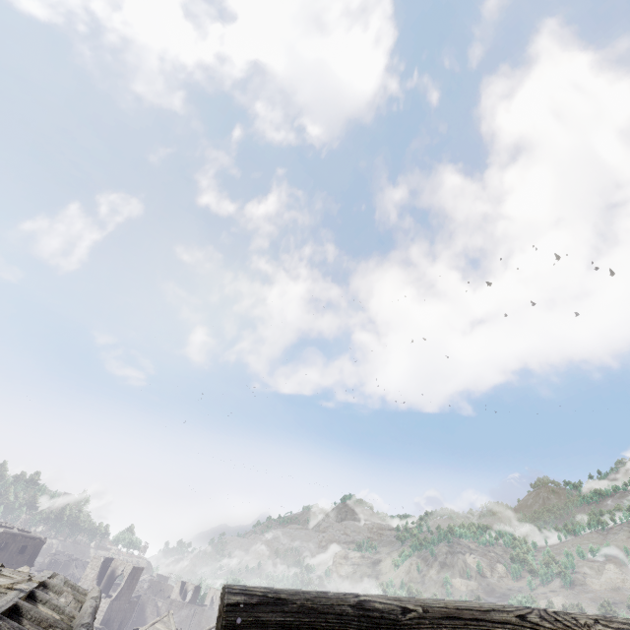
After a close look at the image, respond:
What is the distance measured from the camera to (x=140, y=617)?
65750 mm

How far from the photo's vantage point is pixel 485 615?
290 centimetres

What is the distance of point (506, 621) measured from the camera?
2910 millimetres

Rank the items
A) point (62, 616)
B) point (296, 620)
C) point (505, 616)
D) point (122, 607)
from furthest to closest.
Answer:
1. point (122, 607)
2. point (62, 616)
3. point (505, 616)
4. point (296, 620)

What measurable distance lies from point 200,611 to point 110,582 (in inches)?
1374

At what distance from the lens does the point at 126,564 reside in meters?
52.4

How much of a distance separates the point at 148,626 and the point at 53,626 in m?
35.9

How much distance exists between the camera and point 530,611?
309 cm

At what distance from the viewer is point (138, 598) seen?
66750 mm

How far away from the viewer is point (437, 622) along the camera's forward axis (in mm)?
2709

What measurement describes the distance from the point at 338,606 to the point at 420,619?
2.48ft

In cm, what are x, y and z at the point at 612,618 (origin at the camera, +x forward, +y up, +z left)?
(332, -320, -314)

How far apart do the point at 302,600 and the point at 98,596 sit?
1560 cm

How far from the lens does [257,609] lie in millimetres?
2375

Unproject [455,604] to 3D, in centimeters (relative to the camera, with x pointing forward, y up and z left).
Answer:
(292, -269, -130)

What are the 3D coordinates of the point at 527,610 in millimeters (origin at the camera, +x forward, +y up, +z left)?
(3094, -2905, -2083)

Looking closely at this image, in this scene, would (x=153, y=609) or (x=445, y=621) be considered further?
(x=153, y=609)

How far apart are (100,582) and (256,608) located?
71.8m

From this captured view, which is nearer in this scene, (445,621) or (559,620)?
(445,621)

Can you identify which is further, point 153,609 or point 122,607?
point 153,609

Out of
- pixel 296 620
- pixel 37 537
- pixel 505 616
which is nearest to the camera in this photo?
pixel 296 620

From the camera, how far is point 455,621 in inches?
109

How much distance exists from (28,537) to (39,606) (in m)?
44.7
